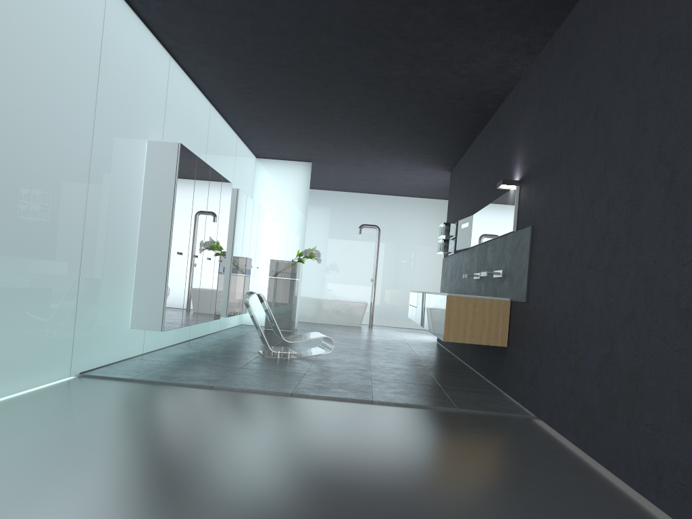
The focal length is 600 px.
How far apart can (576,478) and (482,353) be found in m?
4.47

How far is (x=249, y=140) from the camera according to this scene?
11.9m

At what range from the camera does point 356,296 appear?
17.2m

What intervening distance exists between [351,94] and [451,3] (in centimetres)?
304

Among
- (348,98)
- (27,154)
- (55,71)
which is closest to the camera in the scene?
(27,154)

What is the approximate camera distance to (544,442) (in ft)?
15.3

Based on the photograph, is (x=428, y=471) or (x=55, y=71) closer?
(x=428, y=471)

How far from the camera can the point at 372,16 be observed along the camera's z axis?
6019 mm

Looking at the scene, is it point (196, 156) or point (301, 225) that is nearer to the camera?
point (196, 156)

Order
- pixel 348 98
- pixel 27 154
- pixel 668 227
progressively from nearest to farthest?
pixel 668 227, pixel 27 154, pixel 348 98

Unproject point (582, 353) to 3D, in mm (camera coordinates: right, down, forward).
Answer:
(1802, 620, 4572)

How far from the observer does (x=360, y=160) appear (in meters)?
12.9

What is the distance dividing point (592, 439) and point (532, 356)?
169 centimetres

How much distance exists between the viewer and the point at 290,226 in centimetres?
1346

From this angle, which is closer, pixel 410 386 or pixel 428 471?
pixel 428 471

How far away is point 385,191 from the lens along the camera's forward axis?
16.7m

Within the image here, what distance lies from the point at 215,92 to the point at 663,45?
22.1 feet

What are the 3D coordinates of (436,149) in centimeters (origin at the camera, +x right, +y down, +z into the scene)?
(171, -233, 1136)

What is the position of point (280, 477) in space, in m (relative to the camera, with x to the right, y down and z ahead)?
(-0.36, 1.14, 3.32)

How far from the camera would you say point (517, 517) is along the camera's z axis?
302cm

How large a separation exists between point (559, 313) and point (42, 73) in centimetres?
468

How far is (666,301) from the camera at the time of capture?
11.0 feet

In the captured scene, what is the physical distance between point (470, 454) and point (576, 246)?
1941 millimetres
